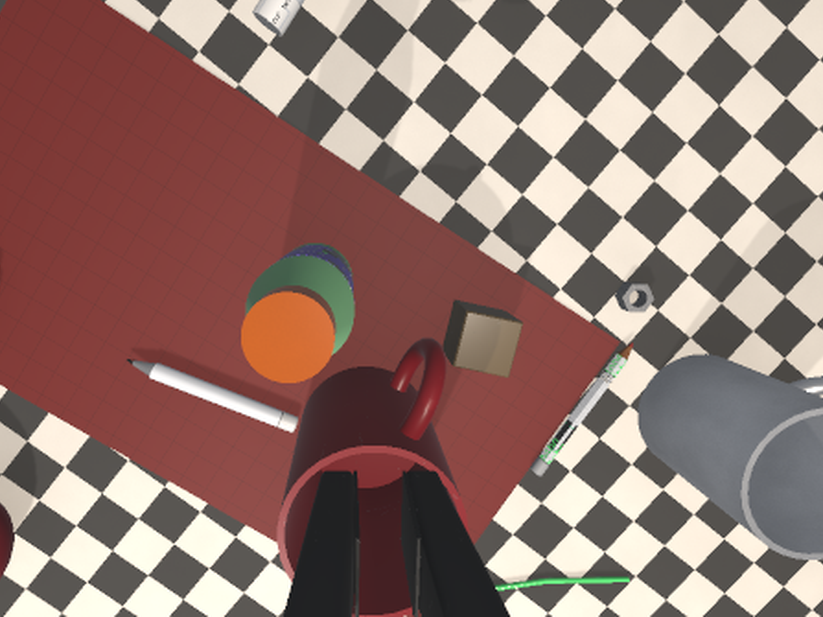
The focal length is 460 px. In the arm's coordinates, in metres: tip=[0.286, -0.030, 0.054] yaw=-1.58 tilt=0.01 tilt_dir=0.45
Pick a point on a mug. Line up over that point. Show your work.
Mug: at (370, 424)
Going straight down, the gripper lands at: (363, 350)
Error right in the picture ≈ 0.001 m
Error up in the picture ≈ -0.010 m
Picture right, in the arm's axes = (cos(yaw), sin(yaw)) = (cos(-1.58), sin(-1.58)) = (-0.009, -1.000)
Picture up, in the arm's axes = (-sin(yaw), cos(yaw)) = (1.000, -0.009)
Move = error right * picture right + error up * picture up = 0.001 * (-0.009, -1.000) + (-0.010) * (1.000, -0.009) = (-0.010, -0.001) m
Target = tip + move = (0.286, -0.030) + (-0.010, -0.001) = (0.276, -0.031) m
Distance to move = sqrt((-0.010)^2 + (-0.001)^2) = 0.010 m
Lined up before the move (within 0.02 m)? 0.010 < 0.02, so yes
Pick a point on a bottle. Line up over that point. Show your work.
Bottle: at (295, 315)
Going straight down, the gripper lands at: (363, 350)
Error right in the picture ≈ -0.026 m
Error up in the picture ≈ 0.049 m
Picture right, in the arm's axes = (cos(yaw), sin(yaw)) = (cos(-1.58), sin(-1.58)) = (-0.009, -1.000)
Picture up, in the arm's axes = (-sin(yaw), cos(yaw)) = (1.000, -0.009)
Move = error right * picture right + error up * picture up = -0.026 * (-0.009, -1.000) + 0.049 * (1.000, -0.009) = (0.049, 0.026) m
Target = tip + move = (0.286, -0.030) + (0.049, 0.026) = (0.335, -0.004) m
Distance to move = sqrt(0.049^2 + 0.026^2) = 0.055 m
Lined up before the move (within 0.02 m)? 0.055 >= 0.02, so no
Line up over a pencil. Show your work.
Pencil: at (580, 411)
Going straight down, the gripper lands at: (363, 350)
Error right in the picture ≈ 0.127 m
Error up in the picture ≈ -0.034 m
Picture right, in the arm's axes = (cos(yaw), sin(yaw)) = (cos(-1.58), sin(-1.58)) = (-0.009, -1.000)
Picture up, in the arm's axes = (-sin(yaw), cos(yaw)) = (1.000, -0.009)
Move = error right * picture right + error up * picture up = 0.127 * (-0.009, -1.000) + (-0.034) * (1.000, -0.009) = (-0.035, -0.127) m
Target = tip + move = (0.286, -0.030) + (-0.035, -0.127) = (0.251, -0.157) m
Distance to move = sqrt((-0.035)^2 + (-0.127)^2) = 0.132 m
Lined up before the move (within 0.02 m)? 0.132 >= 0.02, so no
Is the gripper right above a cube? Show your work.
Cube: at (481, 337)
Going straight down, the gripper lands at: (363, 350)
Error right in the picture ≈ 0.060 m
Error up in the picture ≈ 0.017 m
Picture right, in the arm's axes = (cos(yaw), sin(yaw)) = (cos(-1.58), sin(-1.58)) = (-0.009, -1.000)
Picture up, in the arm's axes = (-sin(yaw), cos(yaw)) = (1.000, -0.009)
Move = error right * picture right + error up * picture up = 0.060 * (-0.009, -1.000) + 0.017 * (1.000, -0.009) = (0.016, -0.060) m
Target = tip + move = (0.286, -0.030) + (0.016, -0.060) = (0.302, -0.090) m
Distance to move = sqrt(0.016^2 + (-0.060)^2) = 0.062 m
Lined up (within 0.02 m)? 0.062 >= 0.02, so no
